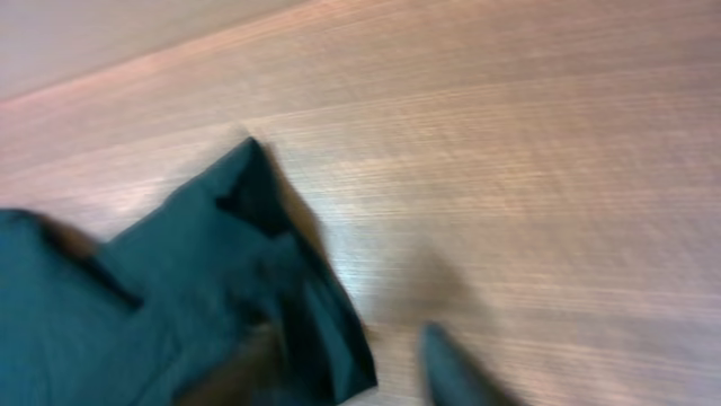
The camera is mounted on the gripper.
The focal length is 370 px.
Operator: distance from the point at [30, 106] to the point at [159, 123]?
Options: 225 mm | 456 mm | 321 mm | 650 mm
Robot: 225 mm
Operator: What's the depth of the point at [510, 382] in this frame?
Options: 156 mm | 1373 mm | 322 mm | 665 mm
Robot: 156 mm
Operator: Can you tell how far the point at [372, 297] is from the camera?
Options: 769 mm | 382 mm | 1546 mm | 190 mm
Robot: 190 mm
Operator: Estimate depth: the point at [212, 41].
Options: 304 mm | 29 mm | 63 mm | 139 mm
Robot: 304 mm
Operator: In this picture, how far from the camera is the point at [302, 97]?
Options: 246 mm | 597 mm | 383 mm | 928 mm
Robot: 246 mm
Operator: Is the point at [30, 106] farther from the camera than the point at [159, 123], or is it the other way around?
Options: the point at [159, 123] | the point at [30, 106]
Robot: the point at [30, 106]
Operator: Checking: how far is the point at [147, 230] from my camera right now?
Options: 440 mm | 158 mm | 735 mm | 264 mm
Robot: 264 mm
